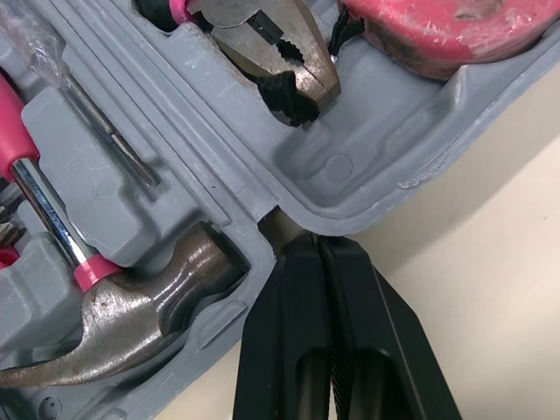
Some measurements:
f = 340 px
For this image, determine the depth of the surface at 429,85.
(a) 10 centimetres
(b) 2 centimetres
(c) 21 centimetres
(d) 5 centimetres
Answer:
a
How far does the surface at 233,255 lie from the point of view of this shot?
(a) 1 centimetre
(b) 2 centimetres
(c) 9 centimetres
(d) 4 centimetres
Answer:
c
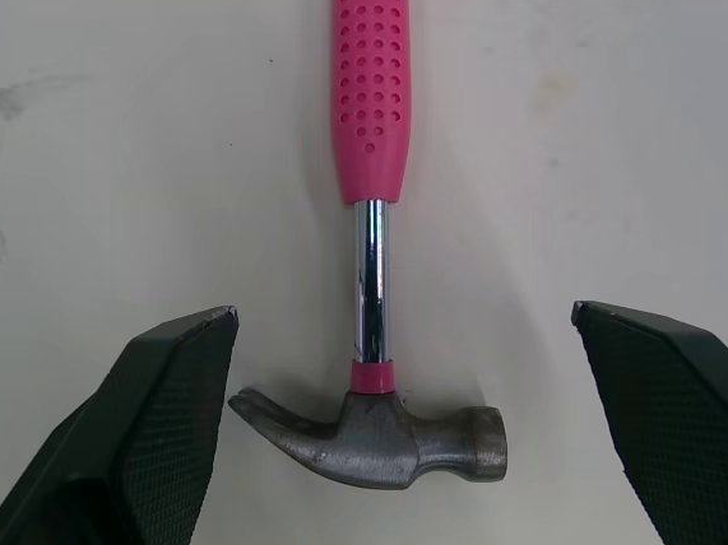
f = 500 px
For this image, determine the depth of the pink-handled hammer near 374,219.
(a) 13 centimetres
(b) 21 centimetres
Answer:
a
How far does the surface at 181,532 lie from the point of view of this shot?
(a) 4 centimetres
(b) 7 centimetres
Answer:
b
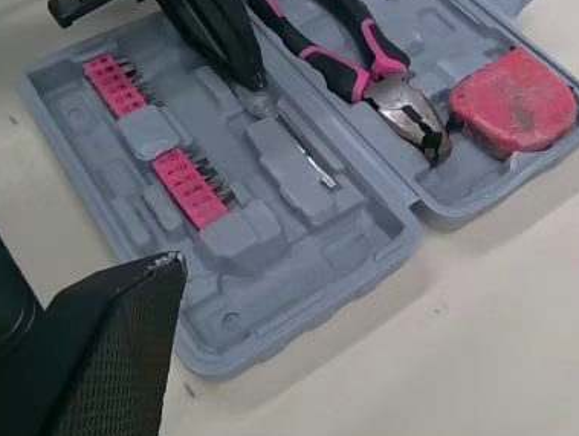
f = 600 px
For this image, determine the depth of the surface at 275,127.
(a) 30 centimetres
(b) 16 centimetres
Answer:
a
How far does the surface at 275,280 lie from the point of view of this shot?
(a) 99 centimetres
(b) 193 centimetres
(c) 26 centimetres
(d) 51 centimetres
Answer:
c
